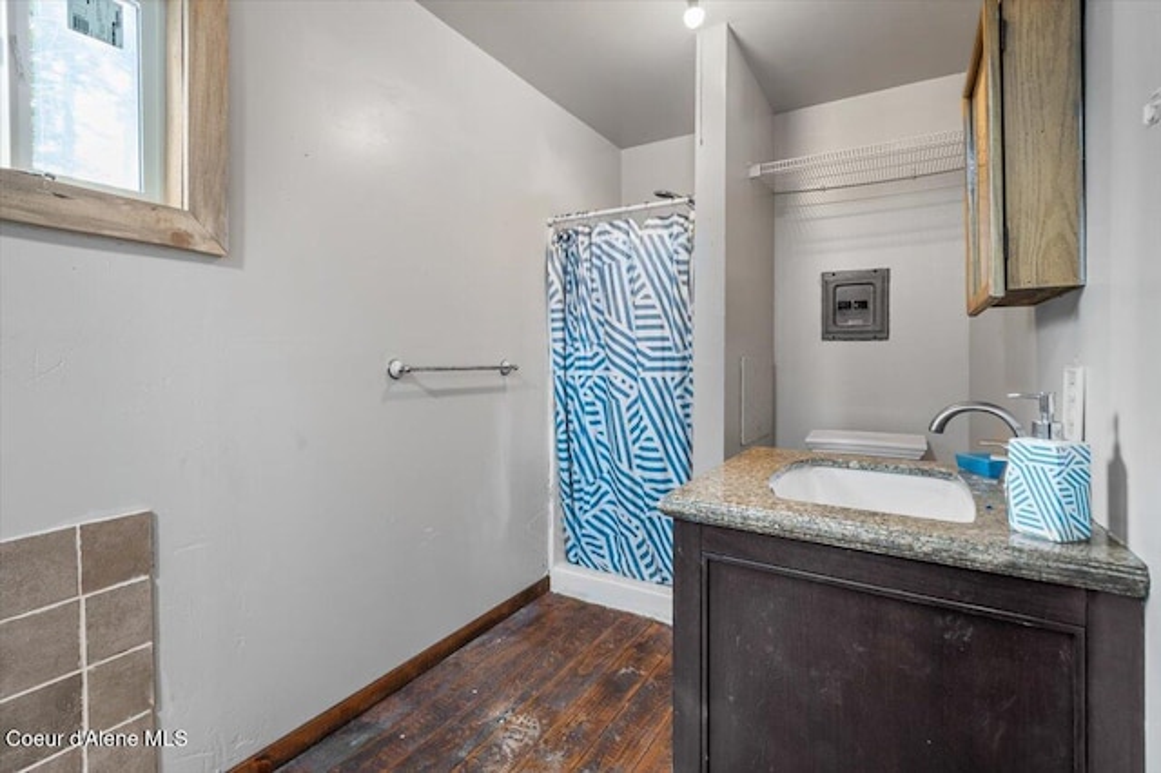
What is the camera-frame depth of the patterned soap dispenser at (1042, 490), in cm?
81.7
